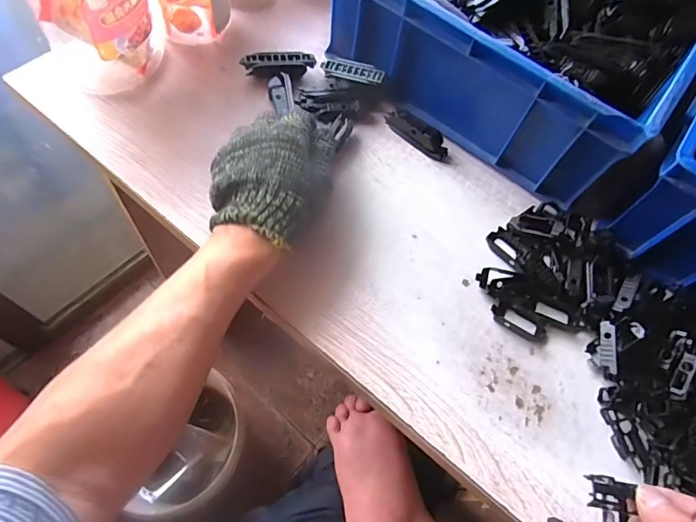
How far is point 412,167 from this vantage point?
1.567 ft

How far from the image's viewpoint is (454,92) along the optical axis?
45.7 centimetres

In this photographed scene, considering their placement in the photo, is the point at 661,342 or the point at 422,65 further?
the point at 422,65

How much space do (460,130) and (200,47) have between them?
12.14 inches

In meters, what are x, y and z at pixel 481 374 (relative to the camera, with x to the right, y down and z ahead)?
(0.113, 0.096, 0.389)

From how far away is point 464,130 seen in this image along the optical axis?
1.573 ft

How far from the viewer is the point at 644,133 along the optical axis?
36.3cm

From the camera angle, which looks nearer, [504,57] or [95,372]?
[95,372]

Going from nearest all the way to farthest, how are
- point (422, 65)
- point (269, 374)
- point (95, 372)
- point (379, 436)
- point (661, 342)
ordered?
point (95, 372) < point (661, 342) < point (422, 65) < point (379, 436) < point (269, 374)

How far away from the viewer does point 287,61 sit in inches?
19.49

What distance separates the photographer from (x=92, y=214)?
1094 millimetres

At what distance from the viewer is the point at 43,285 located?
1.059m

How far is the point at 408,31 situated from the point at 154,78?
27.1cm

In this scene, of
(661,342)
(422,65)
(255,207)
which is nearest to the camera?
(255,207)

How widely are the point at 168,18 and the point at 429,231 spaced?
0.354 m

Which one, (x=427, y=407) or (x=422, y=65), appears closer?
(x=427, y=407)

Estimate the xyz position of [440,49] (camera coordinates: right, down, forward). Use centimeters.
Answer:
(8.6, -19.7, 42.5)

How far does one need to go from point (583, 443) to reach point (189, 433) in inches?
32.98

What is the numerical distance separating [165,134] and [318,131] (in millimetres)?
168

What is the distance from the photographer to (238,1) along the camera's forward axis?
53.8 cm

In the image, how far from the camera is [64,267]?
1078 millimetres

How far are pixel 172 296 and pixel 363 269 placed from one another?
0.169 m

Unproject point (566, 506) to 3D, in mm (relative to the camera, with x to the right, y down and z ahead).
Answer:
(167, 187, 348)
